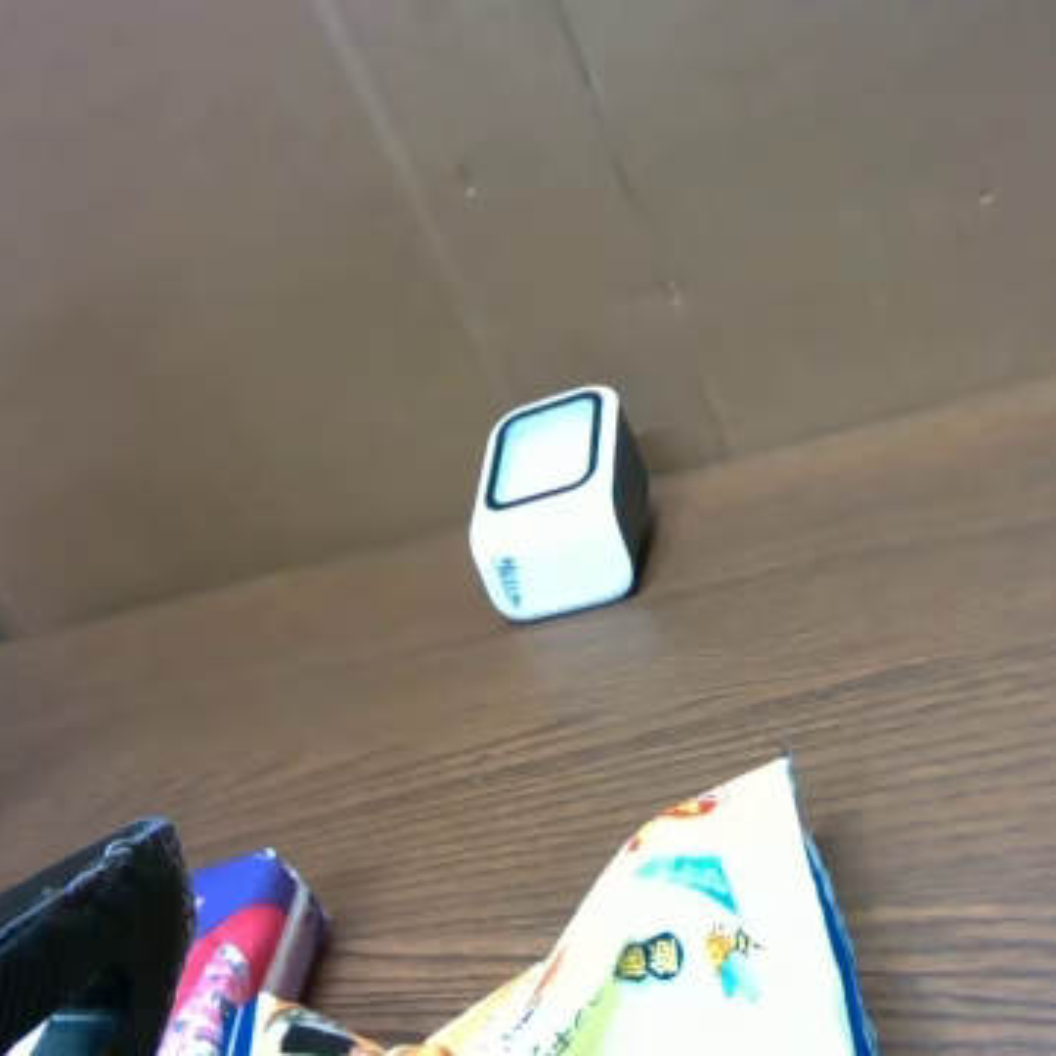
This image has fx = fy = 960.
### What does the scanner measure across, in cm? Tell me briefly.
Around 10.8 centimeters, I'd say.

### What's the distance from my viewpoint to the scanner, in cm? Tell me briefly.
About 52.8 centimeters from the camera.

